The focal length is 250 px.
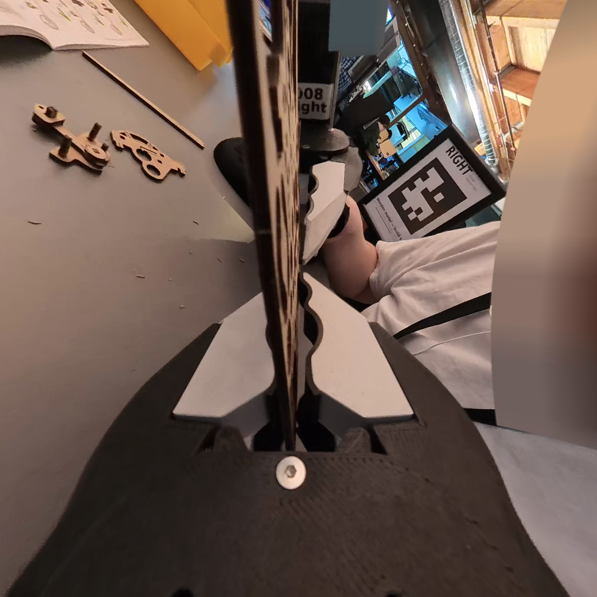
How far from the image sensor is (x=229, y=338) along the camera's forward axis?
3.50 inches

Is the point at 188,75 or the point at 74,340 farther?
the point at 188,75

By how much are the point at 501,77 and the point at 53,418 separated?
23.511 ft

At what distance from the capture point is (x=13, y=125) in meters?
0.14

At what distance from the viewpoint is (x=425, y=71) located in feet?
16.05

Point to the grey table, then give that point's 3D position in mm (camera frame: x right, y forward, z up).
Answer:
(113, 259), at (-106, 144, 23)

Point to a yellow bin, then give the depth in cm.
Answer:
(194, 29), 32.3 cm

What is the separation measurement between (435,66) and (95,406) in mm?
7092

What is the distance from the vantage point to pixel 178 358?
0.266 feet

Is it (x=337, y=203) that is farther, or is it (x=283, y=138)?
(x=337, y=203)

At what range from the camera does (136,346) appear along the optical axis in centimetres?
13.1

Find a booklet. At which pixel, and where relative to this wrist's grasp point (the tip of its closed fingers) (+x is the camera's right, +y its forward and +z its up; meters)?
[65, 25], offset (-0.181, 0.042, 0.199)

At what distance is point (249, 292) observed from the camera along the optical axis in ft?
0.73

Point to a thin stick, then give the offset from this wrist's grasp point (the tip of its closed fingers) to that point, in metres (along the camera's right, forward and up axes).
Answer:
(141,97), offset (-0.142, 0.075, 0.168)

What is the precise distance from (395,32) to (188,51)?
5.245ft

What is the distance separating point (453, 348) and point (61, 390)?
1.104 feet

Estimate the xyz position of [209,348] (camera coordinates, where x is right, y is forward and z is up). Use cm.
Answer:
(-3.0, 8.4, -1.7)

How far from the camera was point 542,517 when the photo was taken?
18.6 cm

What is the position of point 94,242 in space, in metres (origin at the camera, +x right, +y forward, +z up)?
(-0.114, 0.140, 0.031)

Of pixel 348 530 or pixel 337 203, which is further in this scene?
pixel 337 203

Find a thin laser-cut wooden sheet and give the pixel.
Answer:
[282, 193]

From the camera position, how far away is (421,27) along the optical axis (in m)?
4.59
